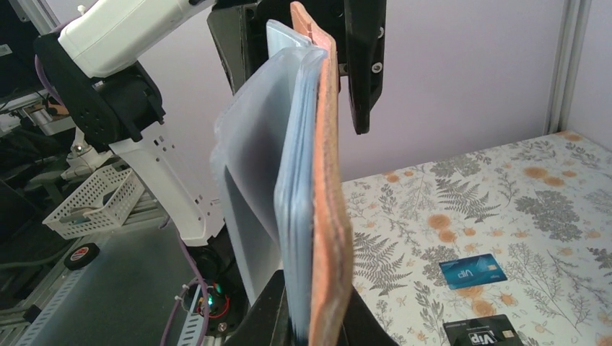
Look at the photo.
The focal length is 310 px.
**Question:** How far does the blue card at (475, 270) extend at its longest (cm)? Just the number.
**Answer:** 8.4

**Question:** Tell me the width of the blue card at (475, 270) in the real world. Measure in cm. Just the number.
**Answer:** 4.6

